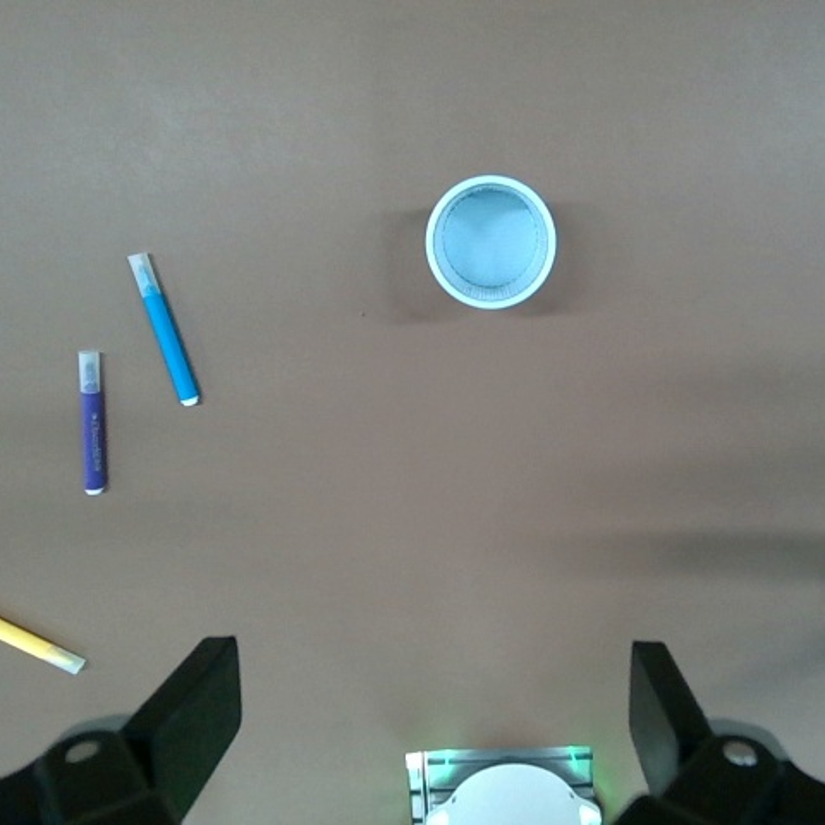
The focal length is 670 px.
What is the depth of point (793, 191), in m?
0.54
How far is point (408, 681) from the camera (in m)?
0.67
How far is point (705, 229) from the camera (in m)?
0.55
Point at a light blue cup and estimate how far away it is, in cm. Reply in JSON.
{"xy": [492, 227], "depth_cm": 54.5}
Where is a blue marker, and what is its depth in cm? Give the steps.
Location: (176, 360)
Opposite edges: (137, 255), (191, 404)
Size in pixels = √((191 - 137)² + (404 - 255)²) = 158 px
True size ≈ 13.1 cm
Distance = focal length × true size / size in pixels = 670 × 13.1 / 158 = 55.6 cm
